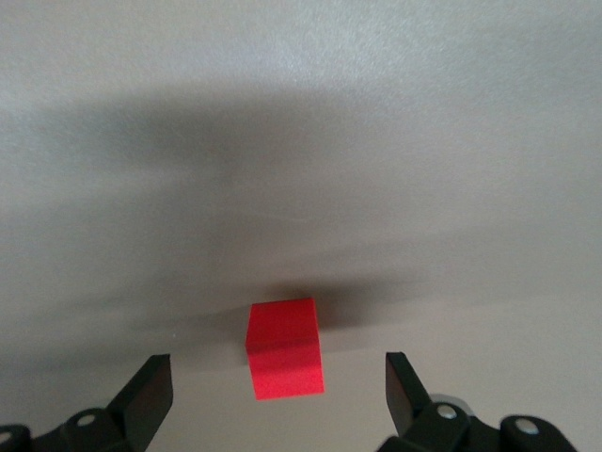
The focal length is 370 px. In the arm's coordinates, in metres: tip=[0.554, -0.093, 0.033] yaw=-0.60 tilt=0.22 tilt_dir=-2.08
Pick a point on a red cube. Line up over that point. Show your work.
Red cube: at (284, 348)
Where the gripper would land: (279, 347)
Error right in the picture ≈ 0.002 m
Error up in the picture ≈ -0.001 m
Picture right, in the arm's axes = (cos(yaw), sin(yaw)) = (cos(-0.60), sin(-0.60)) = (0.825, -0.565)
Picture up, in the arm's axes = (-sin(yaw), cos(yaw)) = (0.565, 0.825)
Move = error right × picture right + error up × picture up = 0.002 × (0.825, -0.565) + (-0.001) × (0.565, 0.825) = (0.001, -0.002) m
Goal = tip + move = (0.554, -0.093) + (0.001, -0.002) = (0.555, -0.095) m
Distance to move = √(0.001² + (-0.002)²) = 0.002 m
Lined up before moving (within 0.02 m)? 0.002 < 0.02, so yes
